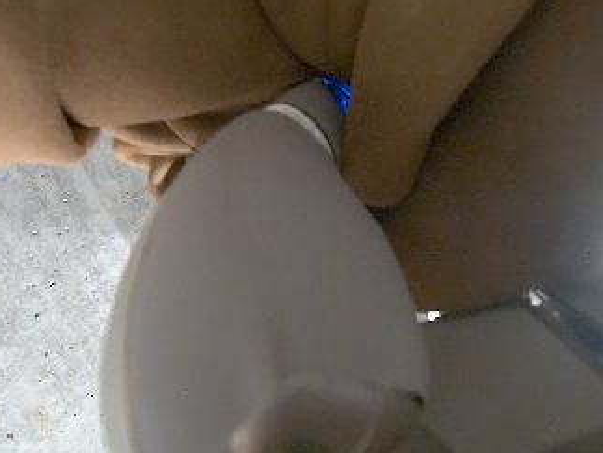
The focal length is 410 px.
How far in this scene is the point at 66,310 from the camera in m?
0.799

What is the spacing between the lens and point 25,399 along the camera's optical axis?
2.408 ft

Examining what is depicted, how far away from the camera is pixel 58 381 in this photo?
0.782 m

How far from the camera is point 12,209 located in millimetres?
730

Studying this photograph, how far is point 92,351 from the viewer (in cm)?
83.7

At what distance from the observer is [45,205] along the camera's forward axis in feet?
2.548

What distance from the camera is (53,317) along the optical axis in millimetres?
778

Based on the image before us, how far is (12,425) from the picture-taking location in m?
0.714

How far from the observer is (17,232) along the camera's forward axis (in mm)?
735

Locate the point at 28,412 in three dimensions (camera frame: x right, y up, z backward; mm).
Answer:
(-503, -314, -738)
